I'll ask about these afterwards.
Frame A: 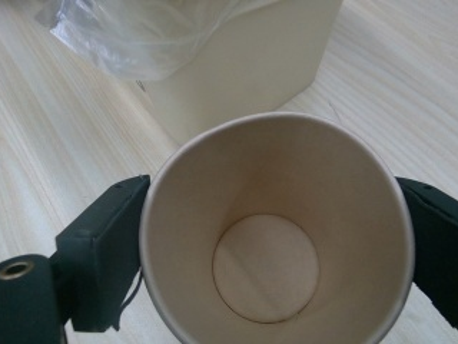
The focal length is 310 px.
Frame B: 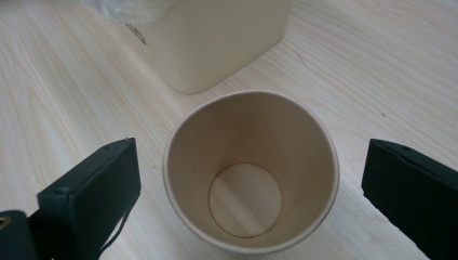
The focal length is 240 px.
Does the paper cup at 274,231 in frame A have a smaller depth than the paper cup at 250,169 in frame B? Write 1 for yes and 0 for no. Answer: 1
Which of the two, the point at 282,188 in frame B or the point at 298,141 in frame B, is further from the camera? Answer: the point at 282,188 in frame B
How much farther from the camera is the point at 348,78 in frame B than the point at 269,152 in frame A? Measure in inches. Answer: 4.8 in
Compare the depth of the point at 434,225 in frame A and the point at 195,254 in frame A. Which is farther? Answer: the point at 195,254 in frame A
